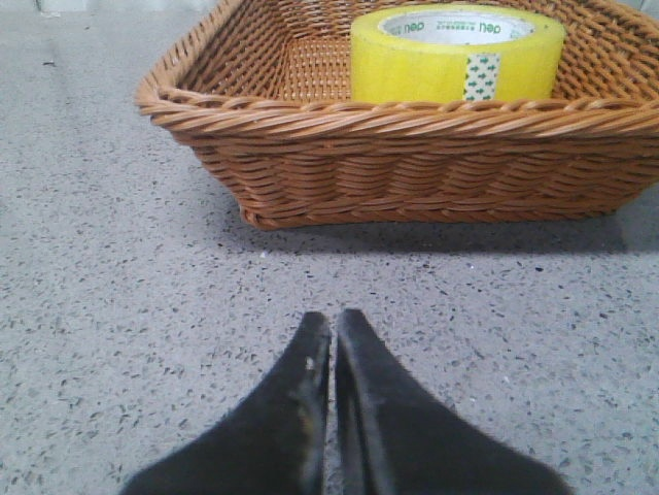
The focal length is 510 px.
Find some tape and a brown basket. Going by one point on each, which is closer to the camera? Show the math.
Tape: pixel (447, 52), depth ~ 23.4 cm
Brown basket: pixel (505, 162), depth ~ 19.1 cm
Compare the depths: 19.1 < 23.4
Closer to the camera: brown basket
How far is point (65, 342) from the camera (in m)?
0.181
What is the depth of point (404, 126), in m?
0.173
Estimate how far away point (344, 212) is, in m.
0.225
